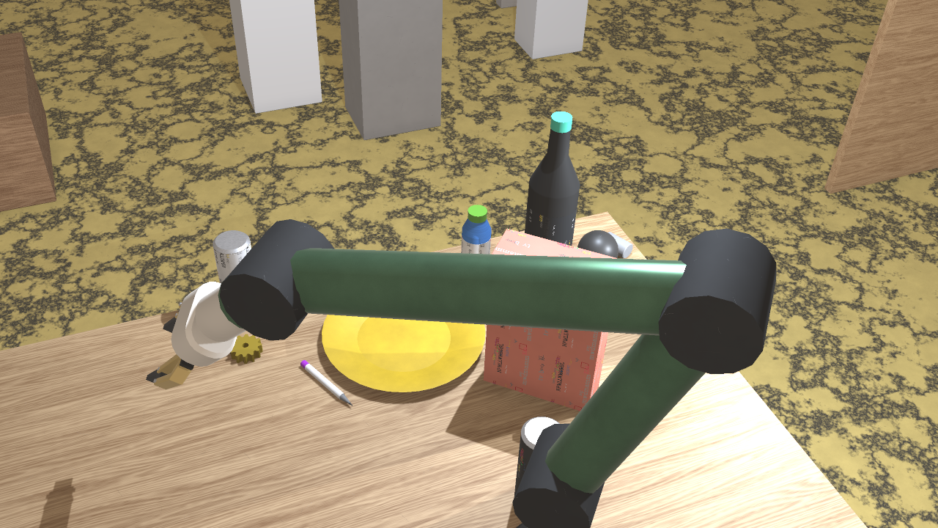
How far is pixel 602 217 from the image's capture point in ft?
5.476

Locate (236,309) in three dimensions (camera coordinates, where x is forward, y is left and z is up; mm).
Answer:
(939, 230, -44)

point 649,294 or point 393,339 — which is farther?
point 393,339

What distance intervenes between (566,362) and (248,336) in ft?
1.545

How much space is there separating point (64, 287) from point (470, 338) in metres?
1.645

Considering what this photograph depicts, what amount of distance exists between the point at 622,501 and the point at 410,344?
39.1 cm

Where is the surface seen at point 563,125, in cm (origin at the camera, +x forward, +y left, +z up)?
(134.0, -13.4, 19.6)

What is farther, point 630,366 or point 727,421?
point 727,421

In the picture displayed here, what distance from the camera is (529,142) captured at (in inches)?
127.64

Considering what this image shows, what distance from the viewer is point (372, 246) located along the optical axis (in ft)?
9.178

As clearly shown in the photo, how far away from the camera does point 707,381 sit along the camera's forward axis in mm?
1380

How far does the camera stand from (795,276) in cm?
275.3

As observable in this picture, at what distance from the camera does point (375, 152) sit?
10.395 feet

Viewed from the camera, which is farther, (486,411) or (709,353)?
(486,411)

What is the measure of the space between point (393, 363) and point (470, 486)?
23.9 centimetres

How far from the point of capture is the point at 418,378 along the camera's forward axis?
1.353m

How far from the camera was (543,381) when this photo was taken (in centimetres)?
132.1
